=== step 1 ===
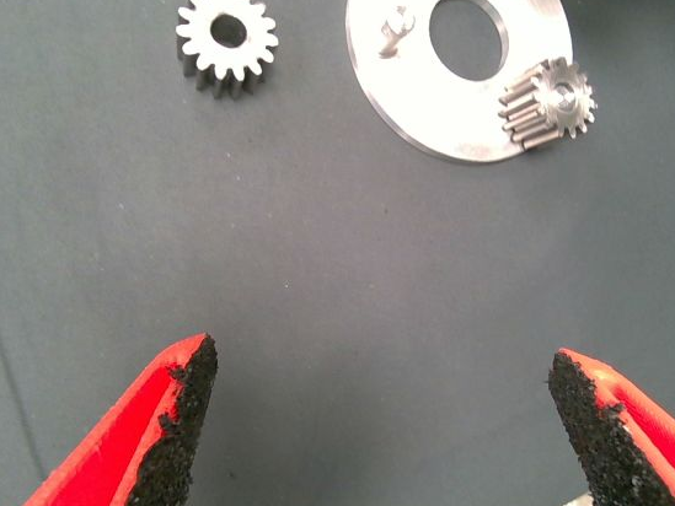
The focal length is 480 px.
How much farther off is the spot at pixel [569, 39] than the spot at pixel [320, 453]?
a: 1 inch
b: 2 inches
b
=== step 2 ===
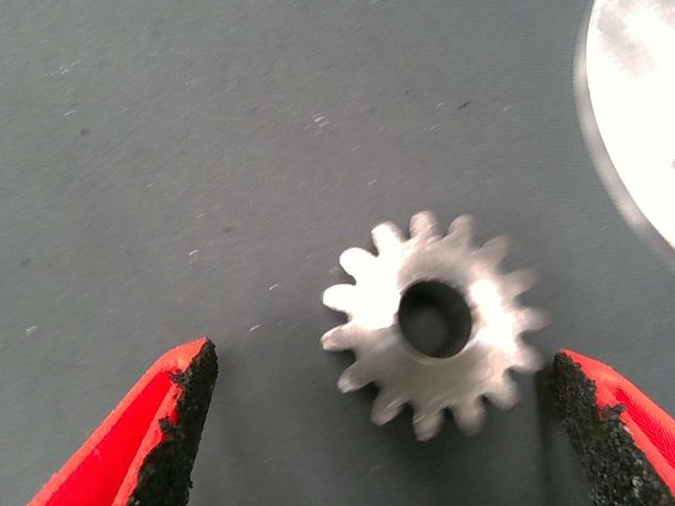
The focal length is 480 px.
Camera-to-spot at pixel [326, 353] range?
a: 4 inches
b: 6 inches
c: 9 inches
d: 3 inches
a
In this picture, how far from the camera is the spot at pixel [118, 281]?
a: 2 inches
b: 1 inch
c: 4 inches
c
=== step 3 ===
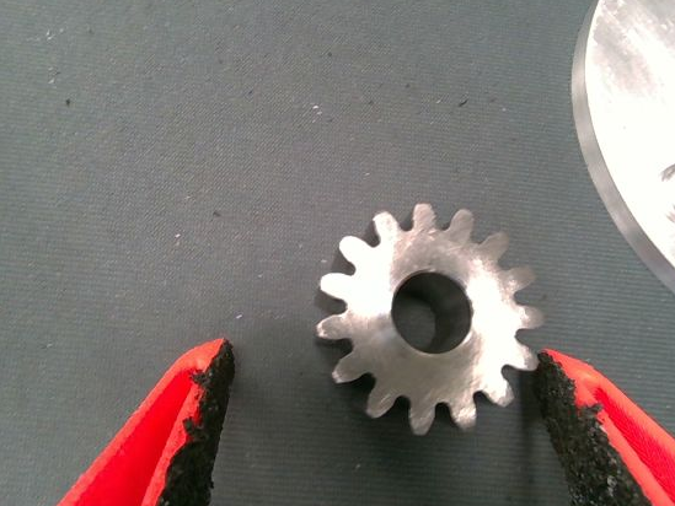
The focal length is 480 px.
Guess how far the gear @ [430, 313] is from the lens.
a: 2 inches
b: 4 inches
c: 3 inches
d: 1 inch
b
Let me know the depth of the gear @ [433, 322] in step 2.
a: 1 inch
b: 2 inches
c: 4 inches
c
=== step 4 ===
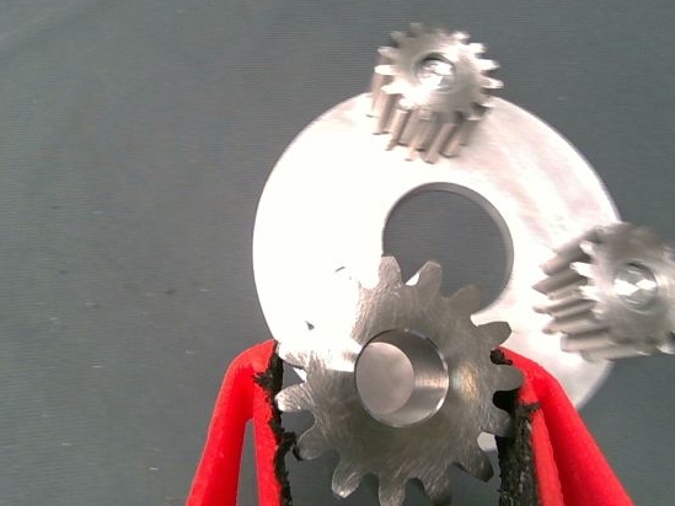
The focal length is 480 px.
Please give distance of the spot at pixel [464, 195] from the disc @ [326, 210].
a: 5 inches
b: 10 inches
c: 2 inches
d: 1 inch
c
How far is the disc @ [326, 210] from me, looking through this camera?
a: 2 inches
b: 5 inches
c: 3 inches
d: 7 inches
d
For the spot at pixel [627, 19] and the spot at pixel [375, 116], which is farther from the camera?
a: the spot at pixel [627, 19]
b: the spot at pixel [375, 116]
a
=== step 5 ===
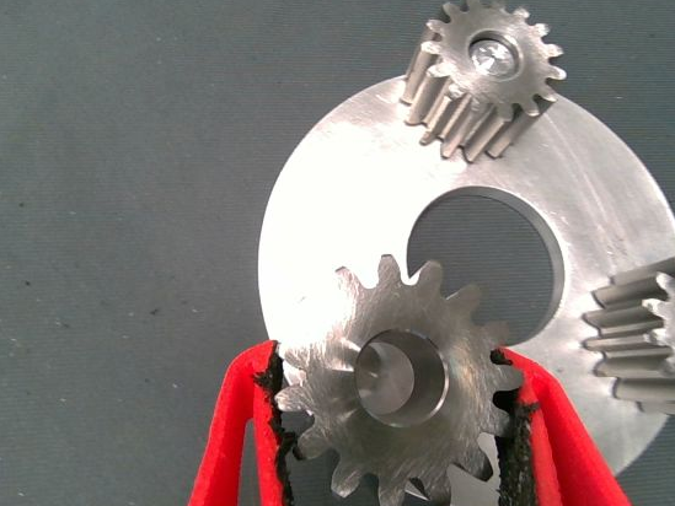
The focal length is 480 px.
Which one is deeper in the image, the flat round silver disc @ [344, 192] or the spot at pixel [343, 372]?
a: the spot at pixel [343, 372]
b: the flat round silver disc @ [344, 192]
b
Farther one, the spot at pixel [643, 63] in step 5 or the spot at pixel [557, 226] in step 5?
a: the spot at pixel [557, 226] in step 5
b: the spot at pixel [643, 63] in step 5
b
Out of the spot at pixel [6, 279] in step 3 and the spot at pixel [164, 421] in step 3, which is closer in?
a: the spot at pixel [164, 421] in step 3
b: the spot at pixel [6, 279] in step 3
a
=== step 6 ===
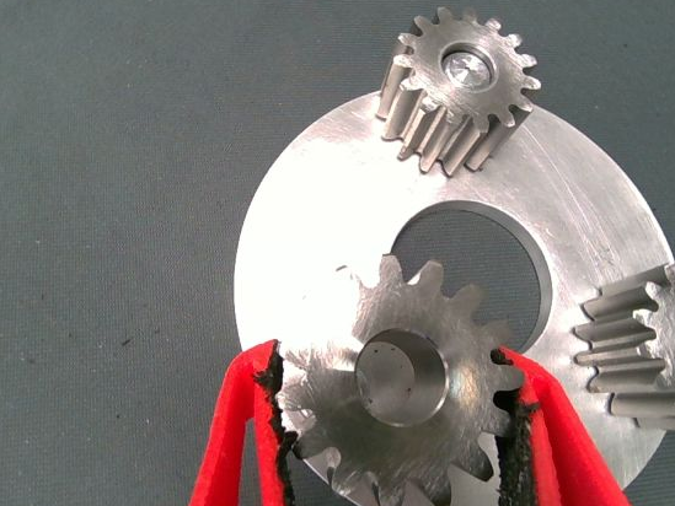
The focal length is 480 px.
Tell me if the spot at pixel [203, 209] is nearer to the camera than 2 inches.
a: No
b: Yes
a
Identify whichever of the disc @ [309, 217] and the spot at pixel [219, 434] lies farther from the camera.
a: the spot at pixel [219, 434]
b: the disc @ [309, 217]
b
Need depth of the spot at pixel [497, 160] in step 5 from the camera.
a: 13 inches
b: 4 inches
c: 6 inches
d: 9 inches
c
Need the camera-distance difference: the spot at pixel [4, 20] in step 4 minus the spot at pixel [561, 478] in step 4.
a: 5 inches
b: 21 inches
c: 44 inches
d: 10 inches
a
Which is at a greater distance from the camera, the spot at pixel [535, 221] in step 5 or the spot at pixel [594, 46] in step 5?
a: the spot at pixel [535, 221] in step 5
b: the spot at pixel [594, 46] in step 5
b
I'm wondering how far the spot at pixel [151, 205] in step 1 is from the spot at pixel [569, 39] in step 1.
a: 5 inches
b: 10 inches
b
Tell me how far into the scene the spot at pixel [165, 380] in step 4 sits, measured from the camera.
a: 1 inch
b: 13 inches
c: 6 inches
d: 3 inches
c
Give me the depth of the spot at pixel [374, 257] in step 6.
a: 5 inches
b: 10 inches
a
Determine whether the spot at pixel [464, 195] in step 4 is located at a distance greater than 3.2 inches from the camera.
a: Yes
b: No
a
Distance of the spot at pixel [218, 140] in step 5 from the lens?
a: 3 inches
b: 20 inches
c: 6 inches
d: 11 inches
c
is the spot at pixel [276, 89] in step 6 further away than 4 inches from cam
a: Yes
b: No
a
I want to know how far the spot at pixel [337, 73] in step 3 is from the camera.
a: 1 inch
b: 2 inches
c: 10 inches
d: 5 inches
d
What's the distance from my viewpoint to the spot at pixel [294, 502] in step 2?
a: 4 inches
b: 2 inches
a
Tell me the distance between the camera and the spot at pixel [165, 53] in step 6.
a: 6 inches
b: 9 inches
a
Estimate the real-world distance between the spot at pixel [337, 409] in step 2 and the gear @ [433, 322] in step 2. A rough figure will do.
1 inch
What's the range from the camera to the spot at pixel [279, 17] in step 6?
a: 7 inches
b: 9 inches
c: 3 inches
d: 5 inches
a
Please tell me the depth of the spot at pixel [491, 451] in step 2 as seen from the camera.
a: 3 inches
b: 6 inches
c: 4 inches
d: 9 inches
c
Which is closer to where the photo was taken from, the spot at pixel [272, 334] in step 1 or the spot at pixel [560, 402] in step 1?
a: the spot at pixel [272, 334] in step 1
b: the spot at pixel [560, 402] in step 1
b
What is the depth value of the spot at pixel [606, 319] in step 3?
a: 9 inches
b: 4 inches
b
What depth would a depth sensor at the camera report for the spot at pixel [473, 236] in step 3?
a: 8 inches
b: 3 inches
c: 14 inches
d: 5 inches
d
